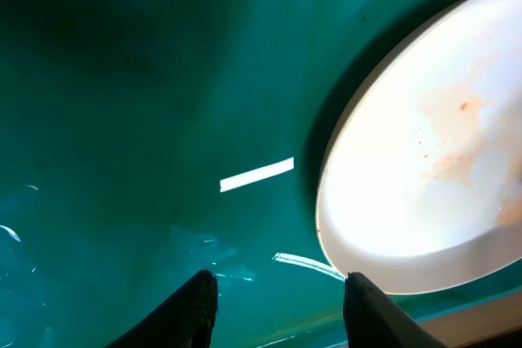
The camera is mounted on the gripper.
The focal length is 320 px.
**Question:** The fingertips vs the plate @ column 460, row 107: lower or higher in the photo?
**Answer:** lower

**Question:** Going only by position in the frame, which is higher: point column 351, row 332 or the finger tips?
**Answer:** the finger tips

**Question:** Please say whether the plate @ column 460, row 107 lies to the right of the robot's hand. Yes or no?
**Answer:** yes

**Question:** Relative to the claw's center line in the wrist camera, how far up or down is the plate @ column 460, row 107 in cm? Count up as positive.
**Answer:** 3.6

